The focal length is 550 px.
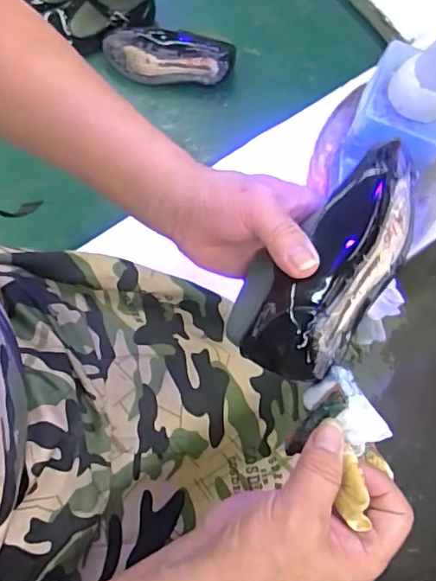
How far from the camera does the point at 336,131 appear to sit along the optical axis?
2.430ft

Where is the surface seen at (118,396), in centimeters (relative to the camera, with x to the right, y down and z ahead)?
(-9.0, 9.6, 49.1)

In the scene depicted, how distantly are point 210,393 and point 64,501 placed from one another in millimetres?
161

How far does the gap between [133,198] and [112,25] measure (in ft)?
1.656

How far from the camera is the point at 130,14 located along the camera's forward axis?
2.591 feet

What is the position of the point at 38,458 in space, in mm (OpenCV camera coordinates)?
(-130, 122, 394)

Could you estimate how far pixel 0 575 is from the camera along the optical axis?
388 mm

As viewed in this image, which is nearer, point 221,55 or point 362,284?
point 362,284

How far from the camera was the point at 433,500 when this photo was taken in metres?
1.362

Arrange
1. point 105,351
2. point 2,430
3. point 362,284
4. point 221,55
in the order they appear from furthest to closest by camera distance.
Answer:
point 221,55, point 105,351, point 362,284, point 2,430

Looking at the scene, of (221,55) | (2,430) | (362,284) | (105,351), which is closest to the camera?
(2,430)

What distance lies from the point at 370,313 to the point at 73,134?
444 mm

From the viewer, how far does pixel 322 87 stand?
31.54 inches

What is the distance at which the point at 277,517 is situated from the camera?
0.290 meters

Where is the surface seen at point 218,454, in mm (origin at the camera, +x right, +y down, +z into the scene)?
(0, 161, 533)

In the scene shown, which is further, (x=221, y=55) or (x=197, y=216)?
(x=221, y=55)

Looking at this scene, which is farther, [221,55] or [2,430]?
[221,55]

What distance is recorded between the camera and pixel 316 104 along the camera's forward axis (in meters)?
0.759

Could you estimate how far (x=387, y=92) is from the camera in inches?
24.47

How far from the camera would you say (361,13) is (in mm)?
851

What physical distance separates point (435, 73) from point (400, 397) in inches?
39.73

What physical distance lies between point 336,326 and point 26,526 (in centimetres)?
26.9

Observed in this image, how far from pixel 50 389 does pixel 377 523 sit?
0.256 meters
